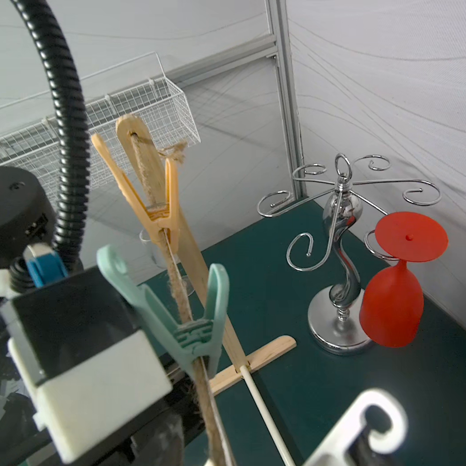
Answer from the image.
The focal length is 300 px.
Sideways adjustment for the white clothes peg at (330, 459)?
Just about 1.7 centimetres to the right.
